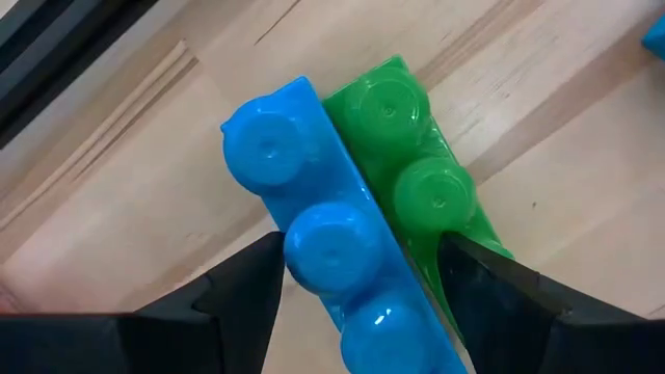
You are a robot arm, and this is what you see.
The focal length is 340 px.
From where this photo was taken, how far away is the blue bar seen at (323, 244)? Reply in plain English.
In camera coordinates, the blue bar seen at (323, 244) has a depth of 7.9 cm.
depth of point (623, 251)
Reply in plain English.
Point (623, 251) lies at roughly 12.9 cm from the camera.
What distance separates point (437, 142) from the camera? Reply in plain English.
The camera sees point (437, 142) at a depth of 10.1 cm.
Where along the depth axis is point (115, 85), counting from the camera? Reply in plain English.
The image puts point (115, 85) at a depth of 13.2 cm.
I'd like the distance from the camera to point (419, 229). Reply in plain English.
From the lens, point (419, 229) is about 9.8 cm away.
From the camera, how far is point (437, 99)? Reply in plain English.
From where the picture was taken, point (437, 99) is about 12.4 cm away.
